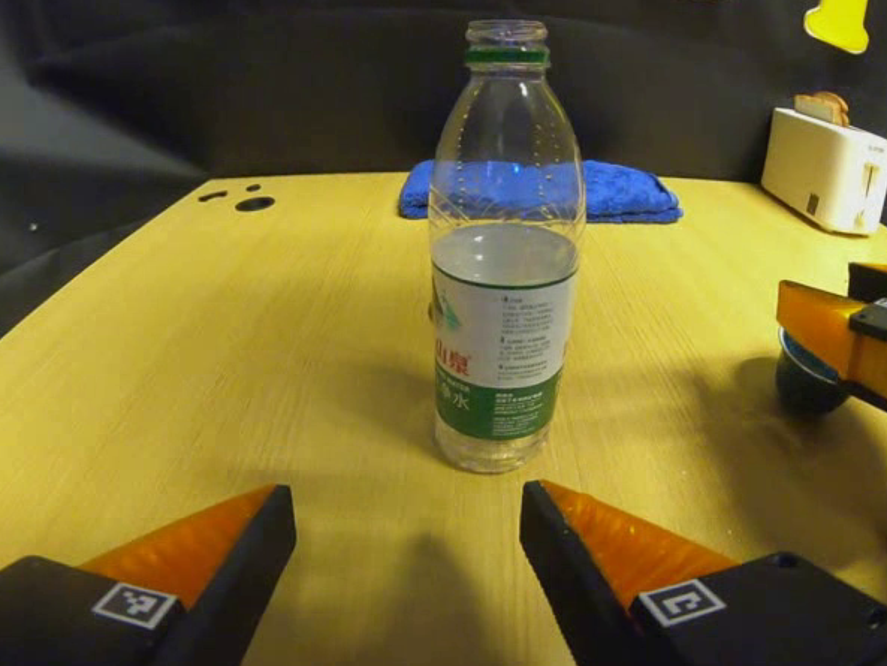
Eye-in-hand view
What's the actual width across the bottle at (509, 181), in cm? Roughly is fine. 5 cm
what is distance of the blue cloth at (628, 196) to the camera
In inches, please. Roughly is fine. 19 in
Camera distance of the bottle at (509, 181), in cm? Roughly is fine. 15 cm
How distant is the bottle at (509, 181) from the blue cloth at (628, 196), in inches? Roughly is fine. 16 in
